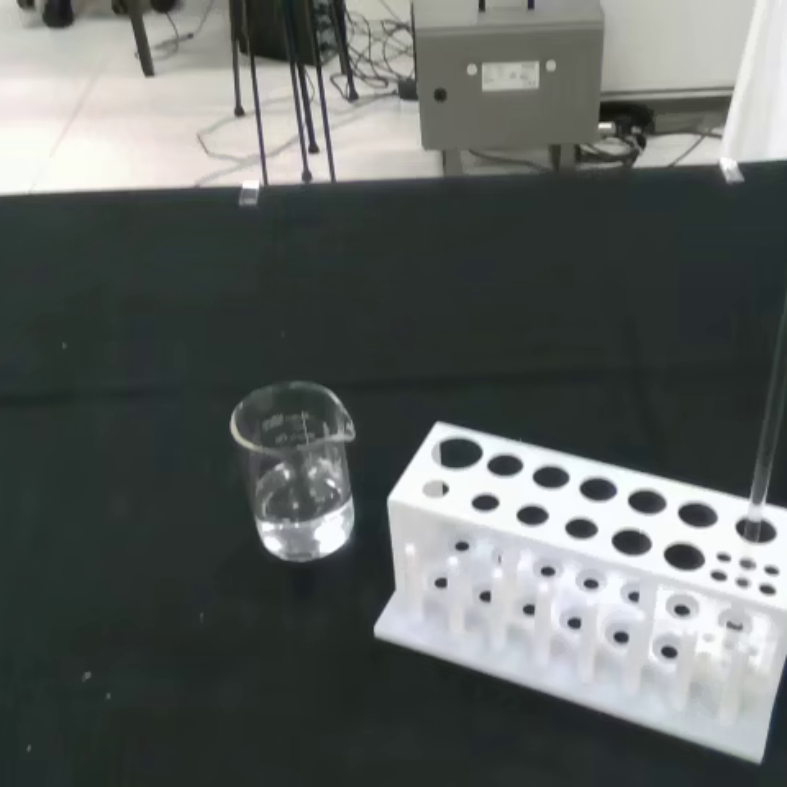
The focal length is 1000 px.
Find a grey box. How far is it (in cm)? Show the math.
Position in the image: (507, 48)
Edges: (417, 75), (600, 75)
Span in pixels = 600 − 417 = 183 px
Physical span ≈ 43.9 cm
Distance = focal length × physical span ÷ span in pixels = 1000 × 43.9 ÷ 183 = 239.9 cm
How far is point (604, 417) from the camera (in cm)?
75.5
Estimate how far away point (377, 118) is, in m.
2.91
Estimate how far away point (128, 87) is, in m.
3.11
